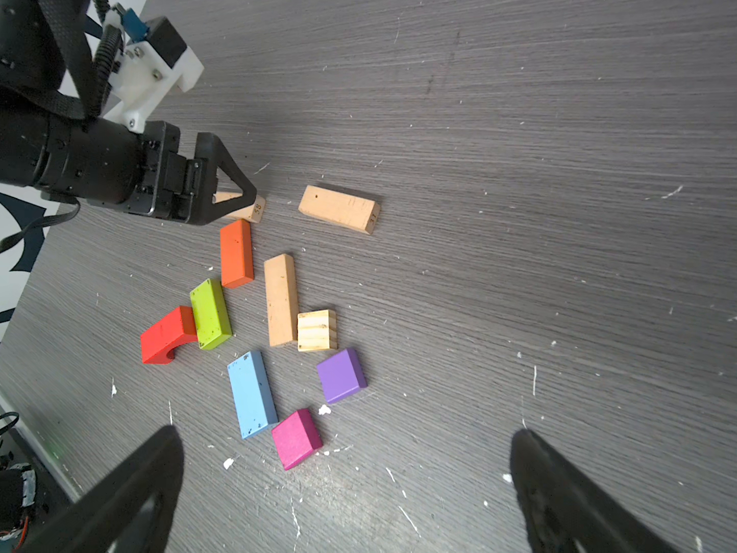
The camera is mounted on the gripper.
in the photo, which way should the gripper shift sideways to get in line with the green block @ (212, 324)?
left

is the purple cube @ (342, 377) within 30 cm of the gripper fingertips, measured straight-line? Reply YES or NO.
YES

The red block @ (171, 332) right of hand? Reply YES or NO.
NO

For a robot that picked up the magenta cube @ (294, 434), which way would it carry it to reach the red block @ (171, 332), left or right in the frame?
left

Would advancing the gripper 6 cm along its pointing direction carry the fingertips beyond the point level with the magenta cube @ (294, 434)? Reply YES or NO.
NO

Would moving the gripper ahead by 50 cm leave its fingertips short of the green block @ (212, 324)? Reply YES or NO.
NO

